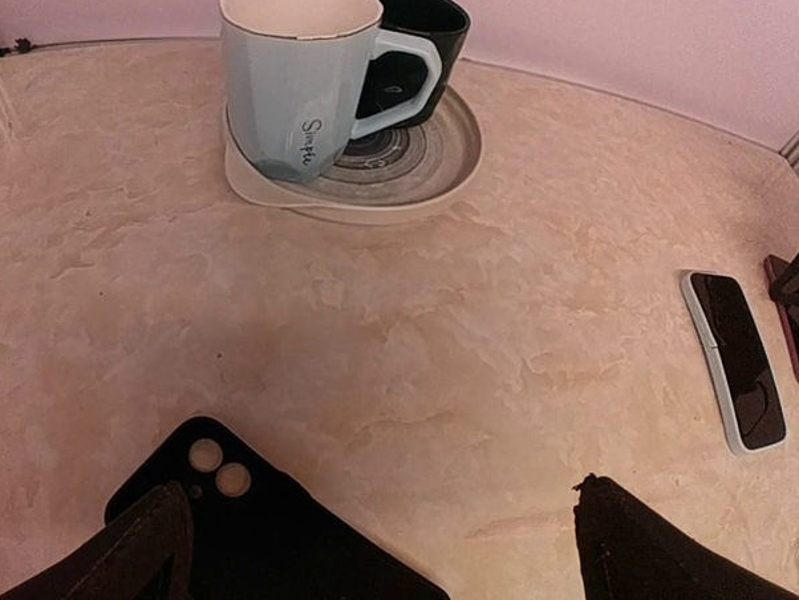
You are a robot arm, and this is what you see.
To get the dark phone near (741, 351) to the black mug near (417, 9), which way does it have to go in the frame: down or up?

up

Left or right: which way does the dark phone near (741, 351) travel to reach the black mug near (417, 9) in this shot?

left

